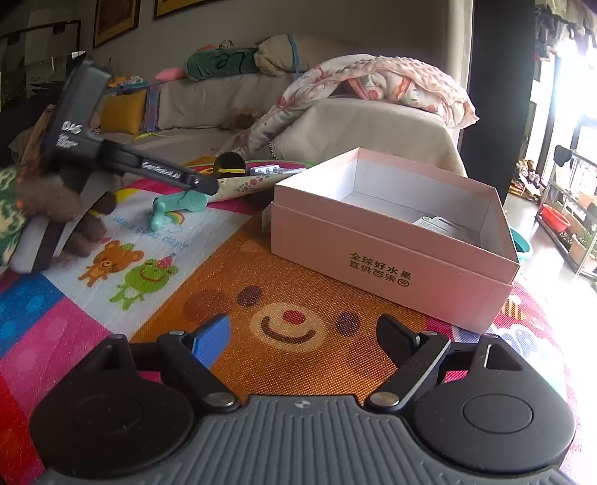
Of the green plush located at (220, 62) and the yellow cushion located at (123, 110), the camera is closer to the green plush.
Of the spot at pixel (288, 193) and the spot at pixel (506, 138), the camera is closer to the spot at pixel (288, 193).
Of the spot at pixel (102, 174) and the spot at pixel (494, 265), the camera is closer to the spot at pixel (494, 265).
